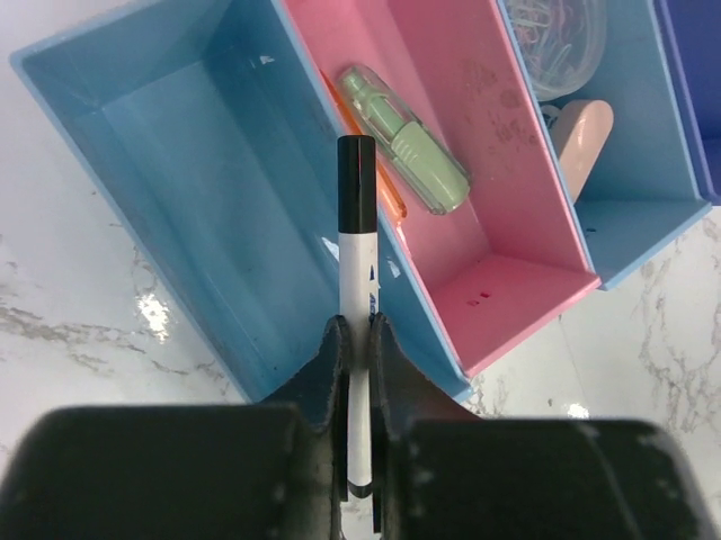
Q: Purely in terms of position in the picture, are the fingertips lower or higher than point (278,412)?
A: Higher
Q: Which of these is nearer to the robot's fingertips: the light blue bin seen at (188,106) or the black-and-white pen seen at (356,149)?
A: The black-and-white pen
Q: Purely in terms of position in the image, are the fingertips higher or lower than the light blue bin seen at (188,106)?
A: Lower
